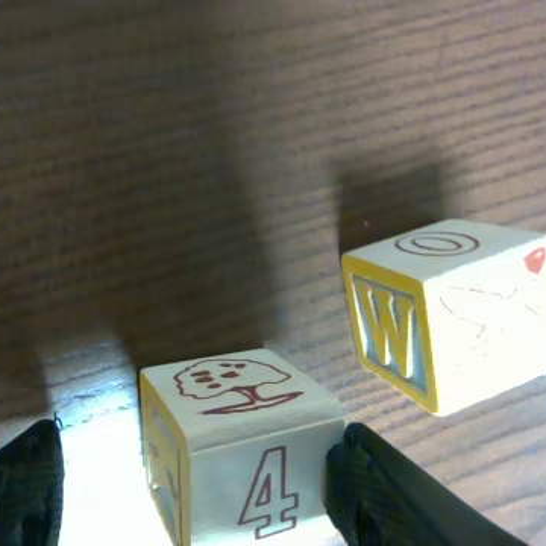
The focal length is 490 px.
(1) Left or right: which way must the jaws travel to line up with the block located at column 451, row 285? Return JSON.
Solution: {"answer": "right"}
